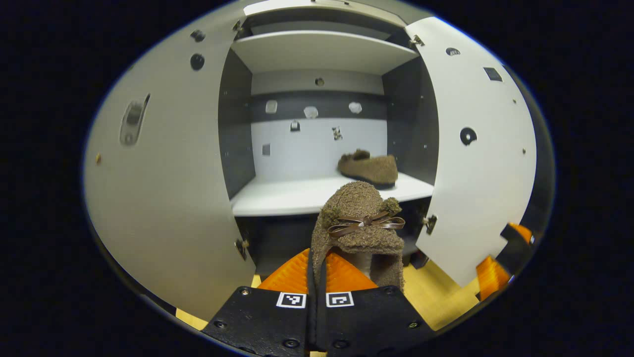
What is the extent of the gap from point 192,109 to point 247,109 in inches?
12.21

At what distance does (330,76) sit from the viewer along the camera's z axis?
431mm

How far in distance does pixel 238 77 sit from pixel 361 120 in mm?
426

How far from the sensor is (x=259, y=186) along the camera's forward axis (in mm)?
412

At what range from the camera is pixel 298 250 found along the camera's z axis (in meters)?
0.42

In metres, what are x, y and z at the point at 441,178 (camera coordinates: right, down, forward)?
(0.285, -0.008, 0.278)

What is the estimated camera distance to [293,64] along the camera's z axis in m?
0.38

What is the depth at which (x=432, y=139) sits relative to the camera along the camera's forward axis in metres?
0.30

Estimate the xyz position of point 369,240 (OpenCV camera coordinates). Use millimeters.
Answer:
(43, 54, 113)

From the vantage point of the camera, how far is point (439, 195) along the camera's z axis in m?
0.28

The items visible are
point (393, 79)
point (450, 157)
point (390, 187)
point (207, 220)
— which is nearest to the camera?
point (207, 220)

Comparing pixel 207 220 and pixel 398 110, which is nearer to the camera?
pixel 207 220

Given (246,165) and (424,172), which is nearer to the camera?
(424,172)

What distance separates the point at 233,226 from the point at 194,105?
0.806ft

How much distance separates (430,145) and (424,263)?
0.45 meters

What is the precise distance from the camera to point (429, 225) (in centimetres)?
30.6

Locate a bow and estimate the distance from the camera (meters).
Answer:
[359, 223], 0.133 meters

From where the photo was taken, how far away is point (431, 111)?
0.27 meters
